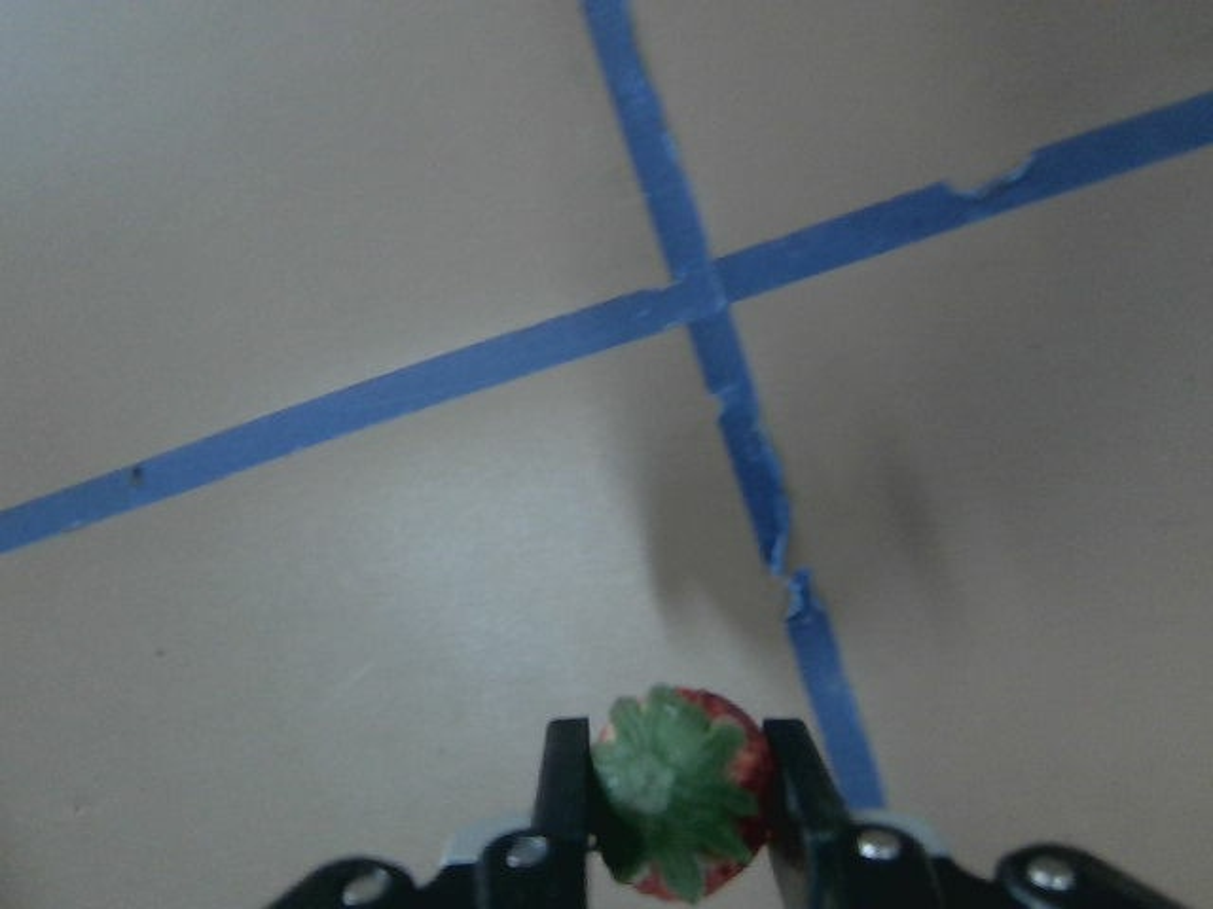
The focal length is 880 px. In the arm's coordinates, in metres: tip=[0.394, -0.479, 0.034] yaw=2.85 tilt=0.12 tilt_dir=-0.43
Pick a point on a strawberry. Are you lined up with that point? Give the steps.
Strawberry: pixel (685, 767)
Where the gripper would land: (675, 773)
Gap right in the picture: about 0.003 m
Gap up in the picture: about 0.012 m
Picture right, in the arm's axes = (cos(yaw), sin(yaw)) = (cos(2.85), sin(2.85)) = (-0.958, 0.287)
Picture up, in the arm's axes = (-sin(yaw), cos(yaw)) = (-0.287, -0.958)
Move = gap right * picture right + gap up * picture up = 0.003 * (-0.958, 0.287) + 0.012 * (-0.287, -0.958) = (-0.006, -0.011) m
Goal = tip + move = (0.394, -0.479) + (-0.006, -0.011) = (0.388, -0.490) m
Distance to move = sqrt((-0.006)^2 + (-0.011)^2) = 0.013 m
Lined up (within 0.02 m)? 0.013 < 0.02, so yes
